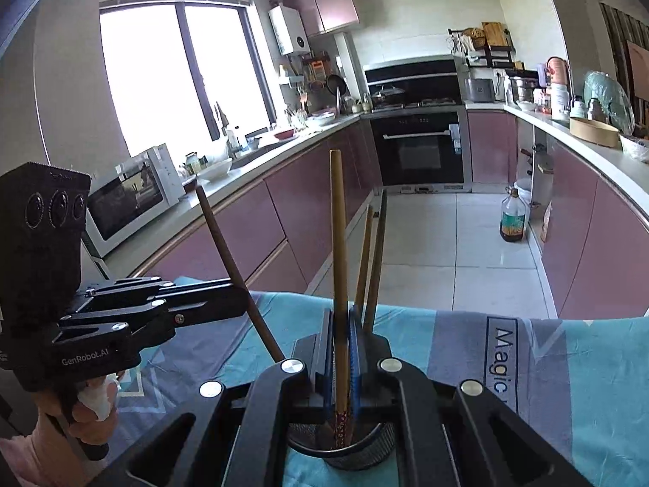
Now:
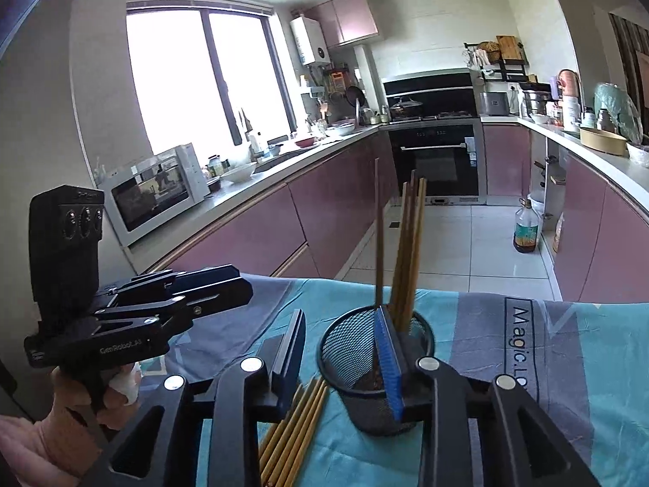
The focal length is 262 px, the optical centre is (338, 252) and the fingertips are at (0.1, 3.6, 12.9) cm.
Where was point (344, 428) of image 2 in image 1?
[311, 461]
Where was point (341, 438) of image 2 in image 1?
[309, 471]
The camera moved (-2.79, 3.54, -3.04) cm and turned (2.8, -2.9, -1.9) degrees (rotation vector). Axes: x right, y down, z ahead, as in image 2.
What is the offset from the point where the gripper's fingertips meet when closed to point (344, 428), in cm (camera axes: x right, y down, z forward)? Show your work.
In image 1: (311, 461)
Lens distortion: too large to triangulate
Depth: about 21.1 cm
Right of the camera: about 0.5 cm
Down from the camera: about 17.0 cm
Offset = (right, down, depth) - fingertips = (0.5, 17.0, 21.1) - (0.1, 3.6, 12.9) = (0.4, 13.4, 8.2) cm
Between the fingers? no
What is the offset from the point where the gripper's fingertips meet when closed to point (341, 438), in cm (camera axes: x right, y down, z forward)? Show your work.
In image 1: (309, 471)
Lens distortion: too large to triangulate
Depth: about 20.1 cm
Right of the camera: about 0.3 cm
Down from the camera: about 17.6 cm
Offset = (right, down, depth) - fingertips = (0.3, 17.6, 20.1) - (0.1, 3.6, 12.9) = (0.2, 14.0, 7.2) cm
Between the fingers? no
